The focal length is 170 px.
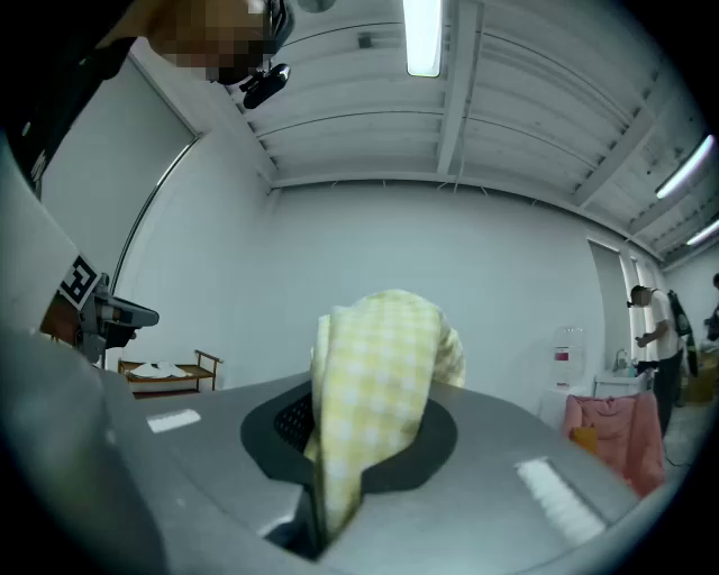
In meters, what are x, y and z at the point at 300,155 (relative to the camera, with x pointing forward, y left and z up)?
(1.553, 0.633, 1.413)

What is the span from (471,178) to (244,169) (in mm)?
2294

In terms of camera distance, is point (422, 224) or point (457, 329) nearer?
point (457, 329)

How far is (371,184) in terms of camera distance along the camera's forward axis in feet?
5.440

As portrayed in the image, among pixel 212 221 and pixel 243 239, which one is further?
pixel 243 239

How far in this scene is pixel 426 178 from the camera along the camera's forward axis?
1420 mm

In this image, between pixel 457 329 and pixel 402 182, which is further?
pixel 402 182

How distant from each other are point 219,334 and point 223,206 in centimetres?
120.6

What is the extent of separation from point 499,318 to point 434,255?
71.8 centimetres

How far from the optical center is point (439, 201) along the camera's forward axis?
145.6 cm

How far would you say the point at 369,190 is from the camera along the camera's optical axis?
1.636 metres

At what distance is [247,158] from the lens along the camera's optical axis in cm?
139.6

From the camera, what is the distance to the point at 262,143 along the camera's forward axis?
1.385 metres

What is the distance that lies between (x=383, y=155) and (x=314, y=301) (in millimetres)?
1573

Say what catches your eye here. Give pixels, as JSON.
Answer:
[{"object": "cloth", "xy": [376, 382]}, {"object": "person", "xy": [645, 336]}]

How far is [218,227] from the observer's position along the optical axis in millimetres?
1255

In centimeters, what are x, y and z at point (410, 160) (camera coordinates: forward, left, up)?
(143.2, -52.3, 123.6)

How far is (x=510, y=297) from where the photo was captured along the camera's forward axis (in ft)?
3.579
